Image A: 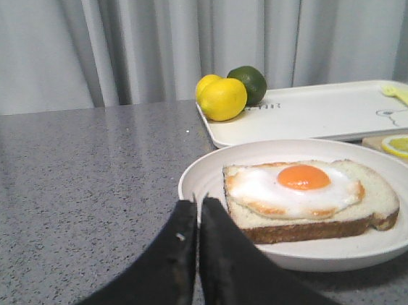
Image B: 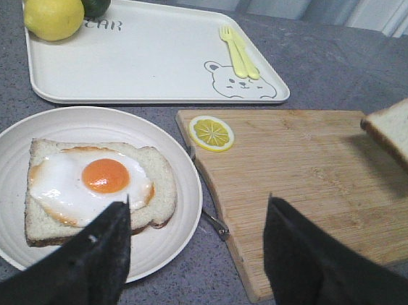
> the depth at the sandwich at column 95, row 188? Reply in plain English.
315 millimeters, roughly.
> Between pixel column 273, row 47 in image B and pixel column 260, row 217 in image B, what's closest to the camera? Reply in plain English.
That's pixel column 260, row 217 in image B.
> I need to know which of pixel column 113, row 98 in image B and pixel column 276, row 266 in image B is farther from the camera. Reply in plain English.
That's pixel column 113, row 98 in image B.
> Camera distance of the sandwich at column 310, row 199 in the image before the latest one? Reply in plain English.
It's roughly 274 millimeters from the lens.
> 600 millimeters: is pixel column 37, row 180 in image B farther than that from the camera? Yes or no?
No.
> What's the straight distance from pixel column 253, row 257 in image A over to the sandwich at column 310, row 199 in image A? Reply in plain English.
They're about 206 millimeters apart.
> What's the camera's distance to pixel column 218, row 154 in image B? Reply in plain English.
410 millimeters or so.
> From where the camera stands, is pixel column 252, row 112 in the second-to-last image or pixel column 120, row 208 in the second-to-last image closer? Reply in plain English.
Closer: pixel column 120, row 208 in the second-to-last image
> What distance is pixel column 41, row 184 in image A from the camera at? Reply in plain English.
The depth is 385 millimeters.
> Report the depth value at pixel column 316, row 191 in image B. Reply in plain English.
Close to 419 millimeters.
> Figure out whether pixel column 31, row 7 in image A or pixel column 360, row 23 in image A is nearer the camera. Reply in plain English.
Should be pixel column 31, row 7 in image A.
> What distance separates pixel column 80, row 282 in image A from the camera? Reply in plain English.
That's 241 millimeters.
